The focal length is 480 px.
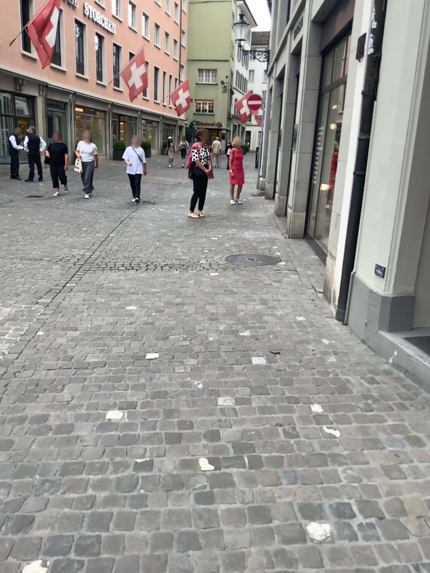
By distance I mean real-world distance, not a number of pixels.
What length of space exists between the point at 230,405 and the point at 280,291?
7.35ft

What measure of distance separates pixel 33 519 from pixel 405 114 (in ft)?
9.36

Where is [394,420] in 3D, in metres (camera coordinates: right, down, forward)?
(0.93, 0.73, 2.45)

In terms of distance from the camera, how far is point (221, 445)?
2.24 m

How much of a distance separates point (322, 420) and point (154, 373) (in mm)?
1075

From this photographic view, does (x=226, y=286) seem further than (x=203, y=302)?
Yes

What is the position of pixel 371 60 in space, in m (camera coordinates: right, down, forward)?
(1.13, -1.57, 3.40)

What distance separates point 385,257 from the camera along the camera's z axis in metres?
3.19

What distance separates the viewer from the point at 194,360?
318cm

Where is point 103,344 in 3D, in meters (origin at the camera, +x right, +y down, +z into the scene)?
(-0.79, 0.46, 3.38)

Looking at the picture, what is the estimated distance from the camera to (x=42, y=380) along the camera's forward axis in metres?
2.85

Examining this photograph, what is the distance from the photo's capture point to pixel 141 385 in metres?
2.82

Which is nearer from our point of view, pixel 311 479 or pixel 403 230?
pixel 311 479

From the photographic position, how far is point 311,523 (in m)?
1.78

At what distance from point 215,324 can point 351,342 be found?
1060 mm

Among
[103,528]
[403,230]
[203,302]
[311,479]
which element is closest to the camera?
[103,528]

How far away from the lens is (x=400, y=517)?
71.7 inches

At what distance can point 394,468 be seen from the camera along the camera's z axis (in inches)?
82.5

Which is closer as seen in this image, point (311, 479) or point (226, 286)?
point (311, 479)

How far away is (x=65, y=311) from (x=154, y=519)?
2543 millimetres

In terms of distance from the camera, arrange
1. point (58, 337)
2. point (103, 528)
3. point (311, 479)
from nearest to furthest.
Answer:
point (103, 528), point (311, 479), point (58, 337)

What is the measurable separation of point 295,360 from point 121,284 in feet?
7.45

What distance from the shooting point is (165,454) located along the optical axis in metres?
2.18
